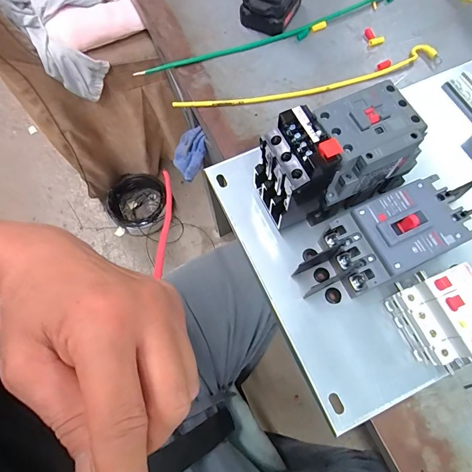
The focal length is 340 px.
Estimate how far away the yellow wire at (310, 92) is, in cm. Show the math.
Opposite edges: (172, 107), (433, 47)
Real span ≈ 38.7 cm
Span in pixels = √((433 - 172)² + (107 - 47)²) = 268 px
Distance from the camera = focal length · real span / span in pixels = 340 · 38.7 / 268 = 49.1 cm
